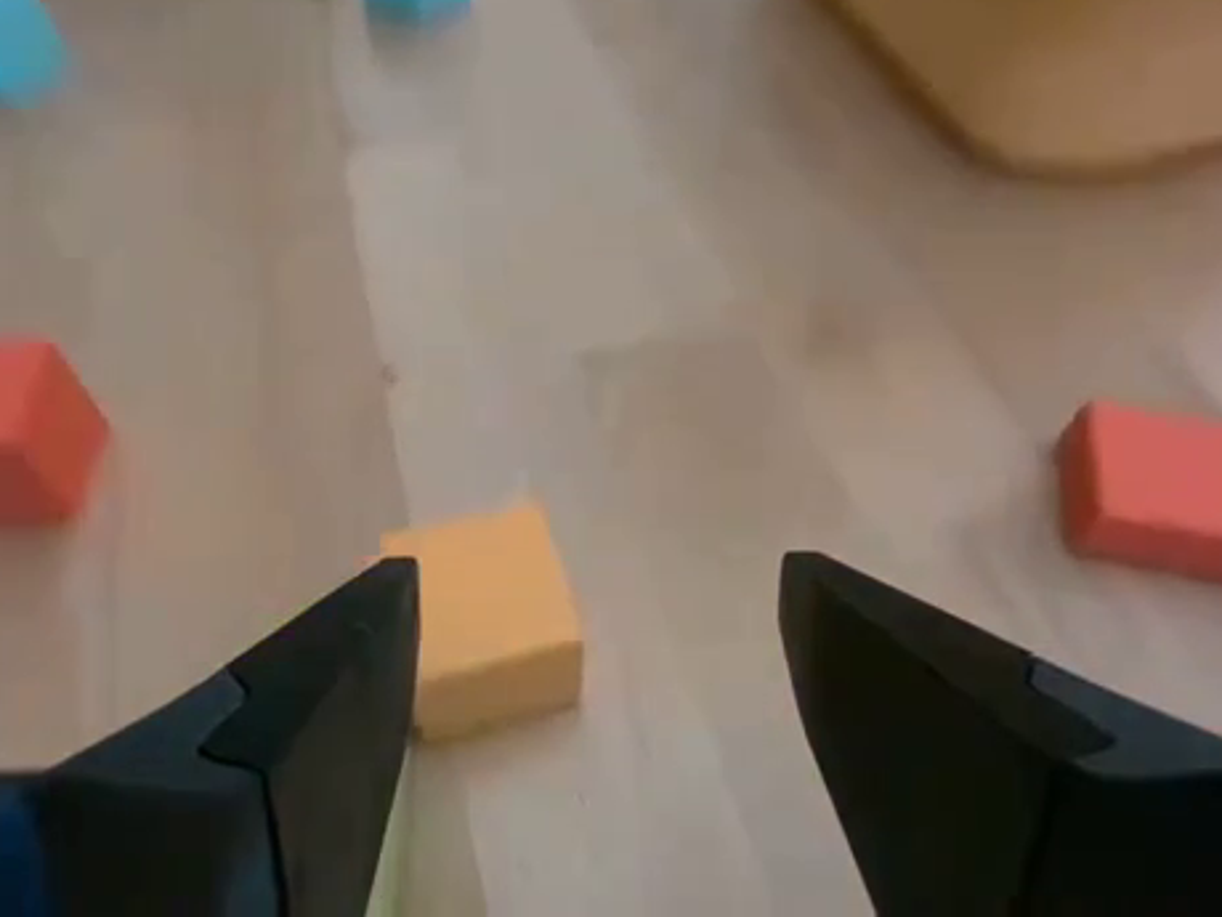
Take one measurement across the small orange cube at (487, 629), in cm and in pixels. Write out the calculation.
True size ~ 4.0 cm
Endpoints: (461, 517), (509, 724)
Size in the image = sqrt((509 - 461)**2 + (724 - 517)**2) = 212 px
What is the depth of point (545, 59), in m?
0.297
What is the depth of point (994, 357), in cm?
21.0
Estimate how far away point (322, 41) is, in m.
0.310
